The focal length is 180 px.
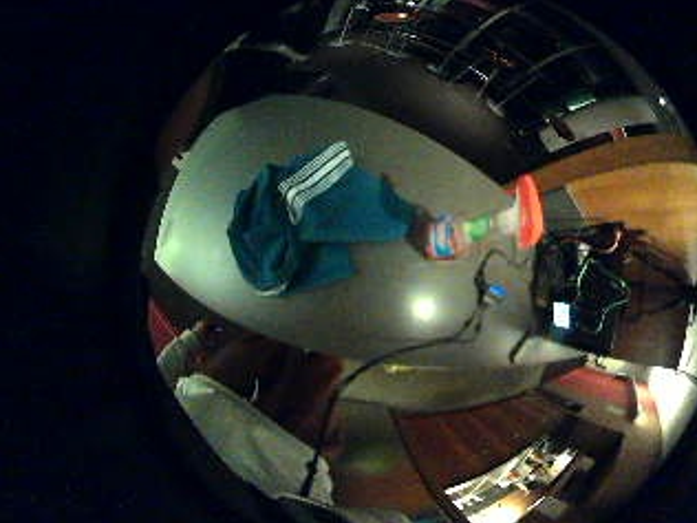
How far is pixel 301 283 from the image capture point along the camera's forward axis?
0.379m

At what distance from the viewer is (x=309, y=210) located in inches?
13.44

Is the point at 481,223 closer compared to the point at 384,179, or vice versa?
the point at 481,223

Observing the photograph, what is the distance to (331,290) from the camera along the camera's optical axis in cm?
39.8

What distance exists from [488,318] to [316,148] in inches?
26.55

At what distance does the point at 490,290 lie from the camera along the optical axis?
0.378m

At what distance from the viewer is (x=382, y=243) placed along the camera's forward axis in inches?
16.02

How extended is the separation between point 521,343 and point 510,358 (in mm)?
73

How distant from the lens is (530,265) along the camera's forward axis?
39.9cm

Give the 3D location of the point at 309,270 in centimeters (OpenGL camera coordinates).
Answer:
(-8.2, -1.8, -38.0)

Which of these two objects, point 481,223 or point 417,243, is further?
point 417,243

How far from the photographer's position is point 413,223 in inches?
16.06

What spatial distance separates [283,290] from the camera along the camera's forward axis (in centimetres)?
37.7

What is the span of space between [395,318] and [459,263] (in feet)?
0.718

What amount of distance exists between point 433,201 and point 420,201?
0.124ft

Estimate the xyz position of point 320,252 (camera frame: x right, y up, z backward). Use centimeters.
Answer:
(-5.8, 1.8, -38.0)

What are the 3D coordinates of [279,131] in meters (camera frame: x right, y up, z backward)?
(-0.239, 0.368, -0.433)

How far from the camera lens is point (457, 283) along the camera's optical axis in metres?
0.397

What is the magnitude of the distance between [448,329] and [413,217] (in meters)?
0.302

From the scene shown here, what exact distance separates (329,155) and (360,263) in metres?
0.255

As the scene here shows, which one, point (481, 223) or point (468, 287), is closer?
point (481, 223)
